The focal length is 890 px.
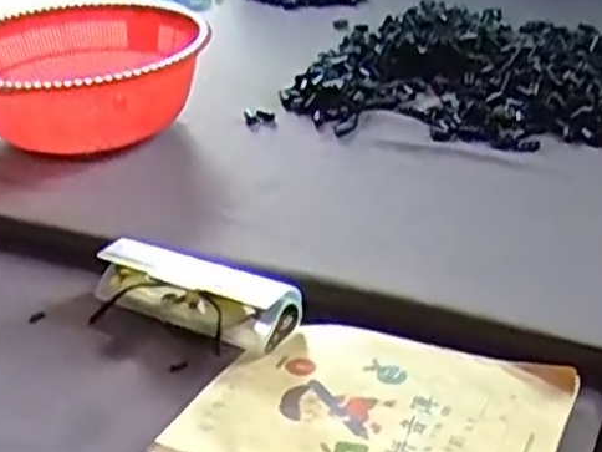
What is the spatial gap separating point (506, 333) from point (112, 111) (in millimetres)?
464

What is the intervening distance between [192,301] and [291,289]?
7.4cm

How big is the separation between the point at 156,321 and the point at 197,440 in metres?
0.141

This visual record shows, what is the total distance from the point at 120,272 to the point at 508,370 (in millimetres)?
292

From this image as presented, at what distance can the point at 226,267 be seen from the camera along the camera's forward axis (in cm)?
60.8

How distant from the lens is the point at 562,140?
0.799 m

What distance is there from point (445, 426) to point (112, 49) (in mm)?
618

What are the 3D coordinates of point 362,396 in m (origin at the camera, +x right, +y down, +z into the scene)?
(0.037, 0.102, 0.522)

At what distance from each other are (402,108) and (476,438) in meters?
0.468

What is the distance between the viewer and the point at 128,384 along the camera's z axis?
56.1 cm

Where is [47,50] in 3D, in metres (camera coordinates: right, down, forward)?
(-0.261, -0.181, 0.952)

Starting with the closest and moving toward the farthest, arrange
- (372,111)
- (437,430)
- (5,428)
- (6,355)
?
1. (437,430)
2. (5,428)
3. (6,355)
4. (372,111)

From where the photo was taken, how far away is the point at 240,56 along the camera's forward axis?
1031 mm

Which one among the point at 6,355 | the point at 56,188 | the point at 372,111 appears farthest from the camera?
the point at 372,111

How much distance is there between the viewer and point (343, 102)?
2.895 feet

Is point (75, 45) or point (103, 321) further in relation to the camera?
point (75, 45)

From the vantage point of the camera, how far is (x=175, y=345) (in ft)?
1.938

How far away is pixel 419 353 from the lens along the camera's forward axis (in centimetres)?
54.6

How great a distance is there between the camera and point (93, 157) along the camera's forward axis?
0.851 meters

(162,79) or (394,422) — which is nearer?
(394,422)

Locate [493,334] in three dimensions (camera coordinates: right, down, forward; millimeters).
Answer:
(124, 70, 562)

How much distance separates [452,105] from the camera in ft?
2.854

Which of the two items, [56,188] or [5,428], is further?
[56,188]
